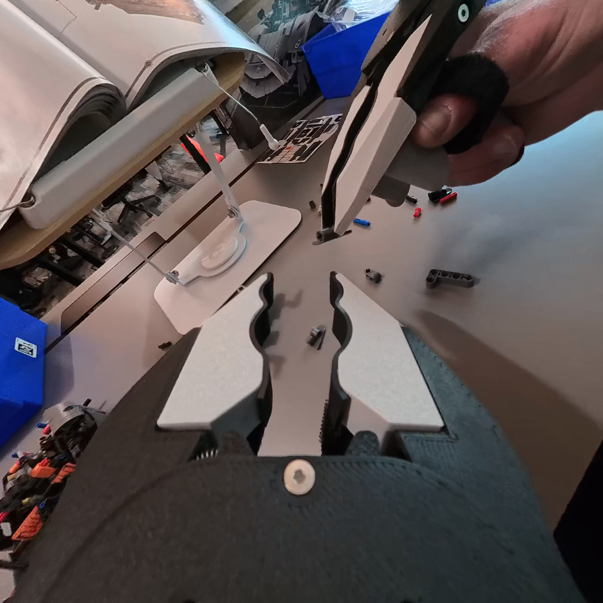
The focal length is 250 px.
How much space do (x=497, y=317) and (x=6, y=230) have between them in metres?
0.376

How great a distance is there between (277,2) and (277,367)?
2.244 ft

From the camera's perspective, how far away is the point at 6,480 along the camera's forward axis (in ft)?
0.835

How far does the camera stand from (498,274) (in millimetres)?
190

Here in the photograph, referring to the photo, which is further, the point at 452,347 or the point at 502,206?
the point at 502,206

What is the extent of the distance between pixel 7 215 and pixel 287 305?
227 millimetres

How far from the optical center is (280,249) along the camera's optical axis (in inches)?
12.85

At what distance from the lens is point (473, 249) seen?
0.692ft

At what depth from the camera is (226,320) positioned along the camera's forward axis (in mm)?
97

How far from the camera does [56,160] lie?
20.1 cm

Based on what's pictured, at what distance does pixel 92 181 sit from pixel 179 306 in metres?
0.171

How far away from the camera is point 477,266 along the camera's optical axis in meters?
0.201

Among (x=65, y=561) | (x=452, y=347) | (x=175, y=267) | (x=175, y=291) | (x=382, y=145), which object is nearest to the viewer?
(x=65, y=561)

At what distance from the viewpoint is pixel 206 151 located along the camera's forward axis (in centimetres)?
30.7

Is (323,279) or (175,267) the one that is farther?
(175,267)

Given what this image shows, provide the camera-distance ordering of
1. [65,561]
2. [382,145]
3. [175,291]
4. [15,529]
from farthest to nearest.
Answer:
[175,291] > [15,529] > [382,145] > [65,561]

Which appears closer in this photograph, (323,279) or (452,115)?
(452,115)

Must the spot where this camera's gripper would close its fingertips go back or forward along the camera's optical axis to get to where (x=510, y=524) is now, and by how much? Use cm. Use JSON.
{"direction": "back", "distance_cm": 10.5}

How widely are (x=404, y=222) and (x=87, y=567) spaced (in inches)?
11.40

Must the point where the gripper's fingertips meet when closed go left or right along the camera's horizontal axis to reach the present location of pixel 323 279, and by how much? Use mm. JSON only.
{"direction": "right", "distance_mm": 23}

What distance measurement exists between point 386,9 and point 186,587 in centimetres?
61.2

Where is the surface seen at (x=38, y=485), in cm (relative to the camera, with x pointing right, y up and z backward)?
(-22.0, -15.4, -21.2)

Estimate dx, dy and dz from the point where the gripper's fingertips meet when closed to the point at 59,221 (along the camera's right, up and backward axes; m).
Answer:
(-0.203, 0.052, -0.060)

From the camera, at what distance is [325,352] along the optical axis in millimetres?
215

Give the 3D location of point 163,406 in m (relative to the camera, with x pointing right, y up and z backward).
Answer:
(-0.036, -0.027, -0.066)

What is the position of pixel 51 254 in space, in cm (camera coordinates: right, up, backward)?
(-287.3, 54.0, -291.0)

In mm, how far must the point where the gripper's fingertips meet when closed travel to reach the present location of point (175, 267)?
349
